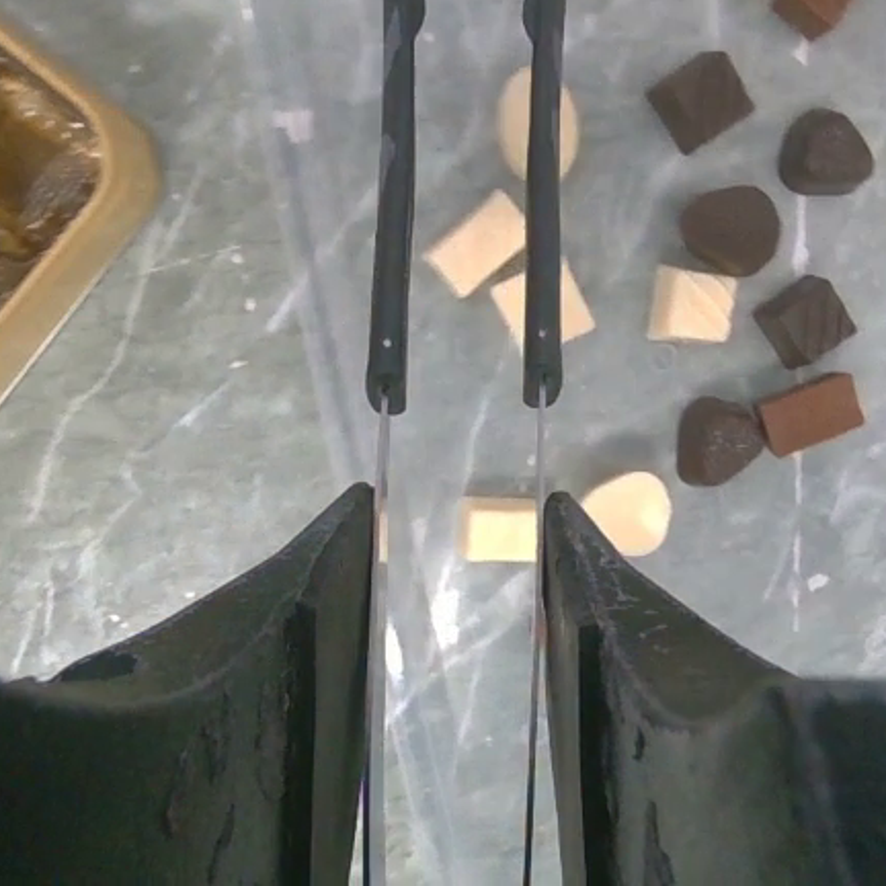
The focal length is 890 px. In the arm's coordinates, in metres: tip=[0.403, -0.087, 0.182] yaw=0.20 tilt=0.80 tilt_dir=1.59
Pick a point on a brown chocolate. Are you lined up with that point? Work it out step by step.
Brown chocolate: pixel (813, 413)
Spot straight below the gripper: (400, 400)
Gap right in the image ~ 0.145 m
Gap up in the image ~ -0.004 m
Image right, in the arm's axes = (cos(yaw), sin(yaw)) = (cos(0.20), sin(0.20)) = (0.980, 0.199)
Image up, in the arm's axes = (-sin(yaw), cos(yaw)) = (-0.199, 0.980)
Move = gap right * image right + gap up * image up = 0.145 * (0.980, 0.199) + (-0.004) * (-0.199, 0.980) = (0.143, 0.025) m
New position = tip + move = (0.403, -0.087) + (0.143, 0.025) = (0.546, -0.062) m
Length of the move = sqrt(0.143**2 + 0.025**2) = 0.145 m
Lined up (within 0.02 m)? 0.145 >= 0.02, so no
